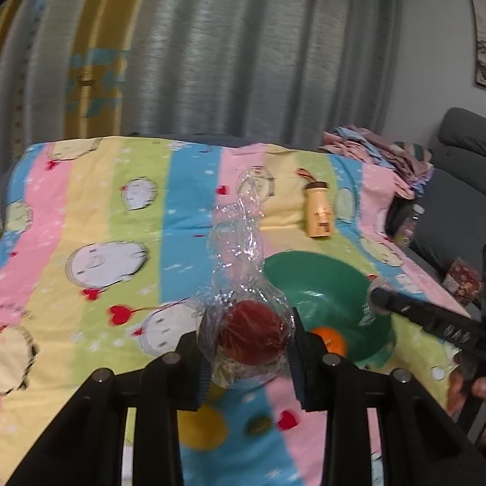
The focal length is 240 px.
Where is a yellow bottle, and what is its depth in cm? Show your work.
Location: (317, 210)
Edges: (317, 181), (319, 237)
Apparent span = √((319 − 317)² + (237 − 181)²) = 56 px
Real span ≈ 14.1 cm
Distance = focal length × real span / apparent span = 240 × 14.1 / 56 = 60.4 cm
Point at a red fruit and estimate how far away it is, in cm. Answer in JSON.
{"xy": [252, 334], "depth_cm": 9.9}
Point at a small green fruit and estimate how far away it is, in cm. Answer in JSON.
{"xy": [258, 425], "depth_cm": 21.0}
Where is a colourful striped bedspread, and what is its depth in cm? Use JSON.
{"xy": [79, 233], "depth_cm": 43.0}
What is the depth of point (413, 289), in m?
0.49
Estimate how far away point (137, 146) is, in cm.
46.7
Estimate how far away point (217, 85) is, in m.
0.76
